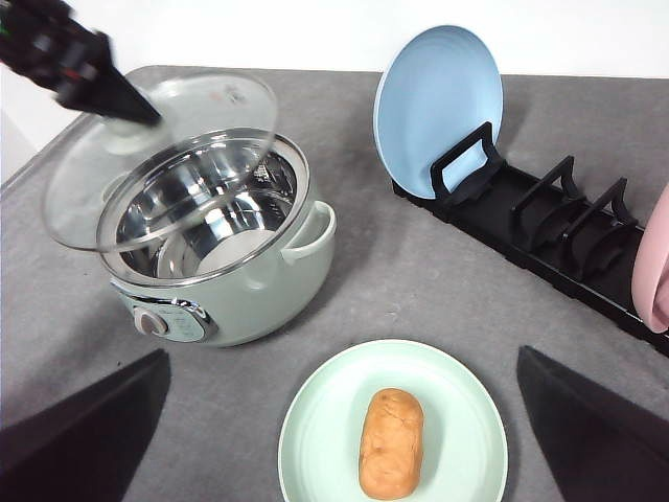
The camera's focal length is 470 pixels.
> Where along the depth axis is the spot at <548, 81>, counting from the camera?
~73.8 cm
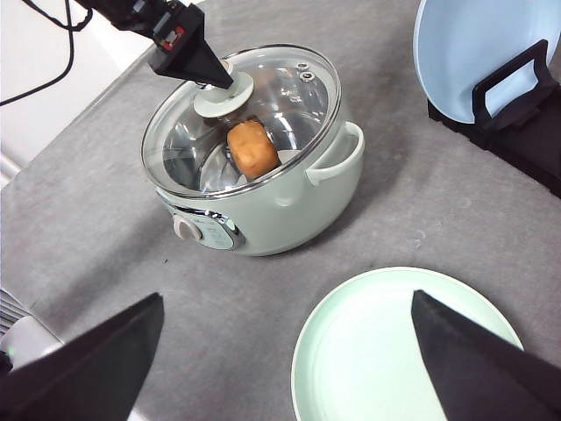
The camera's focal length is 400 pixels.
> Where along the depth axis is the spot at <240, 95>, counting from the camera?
~42.1 cm
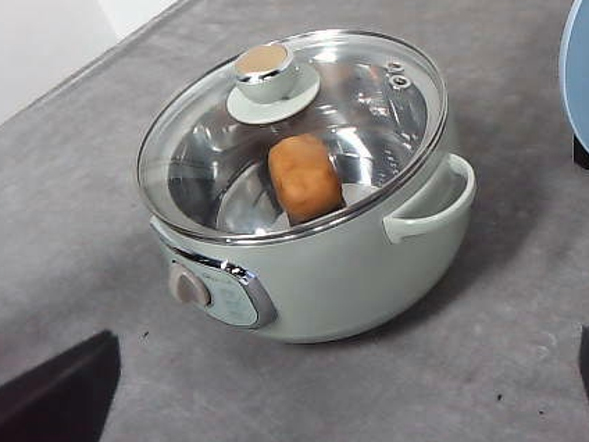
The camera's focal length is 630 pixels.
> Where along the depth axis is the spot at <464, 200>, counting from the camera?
~39.2 cm
